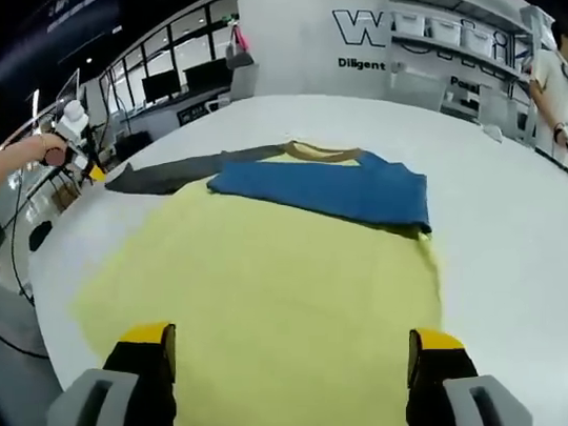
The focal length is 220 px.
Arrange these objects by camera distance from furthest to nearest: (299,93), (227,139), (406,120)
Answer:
(299,93) → (406,120) → (227,139)

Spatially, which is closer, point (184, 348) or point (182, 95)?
point (184, 348)

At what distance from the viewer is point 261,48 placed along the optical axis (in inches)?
81.48

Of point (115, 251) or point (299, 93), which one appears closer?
point (115, 251)

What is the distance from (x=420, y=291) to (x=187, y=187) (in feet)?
1.06

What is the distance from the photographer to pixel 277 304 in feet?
0.54

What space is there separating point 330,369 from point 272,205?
0.19 m

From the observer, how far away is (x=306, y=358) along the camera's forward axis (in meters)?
0.13

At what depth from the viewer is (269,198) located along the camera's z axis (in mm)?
274

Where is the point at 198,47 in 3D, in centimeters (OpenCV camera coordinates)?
(-146.6, -287.8, 283.1)

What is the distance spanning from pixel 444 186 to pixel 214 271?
334 millimetres

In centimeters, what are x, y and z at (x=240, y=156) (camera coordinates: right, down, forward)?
(-7.9, -10.4, 38.9)

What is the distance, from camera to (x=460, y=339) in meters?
0.11

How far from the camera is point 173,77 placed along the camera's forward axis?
2294 millimetres

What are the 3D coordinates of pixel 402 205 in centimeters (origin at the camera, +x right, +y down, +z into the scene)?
(13.5, -1.0, 22.8)

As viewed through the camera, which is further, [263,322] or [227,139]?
[227,139]

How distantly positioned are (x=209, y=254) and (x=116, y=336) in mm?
133

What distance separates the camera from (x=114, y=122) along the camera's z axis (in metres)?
2.28

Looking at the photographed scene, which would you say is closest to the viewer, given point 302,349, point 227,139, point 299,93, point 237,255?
point 302,349

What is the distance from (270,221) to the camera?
0.801 feet

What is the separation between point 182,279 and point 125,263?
95 millimetres

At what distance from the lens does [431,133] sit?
0.47 metres

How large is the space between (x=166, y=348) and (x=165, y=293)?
120 mm
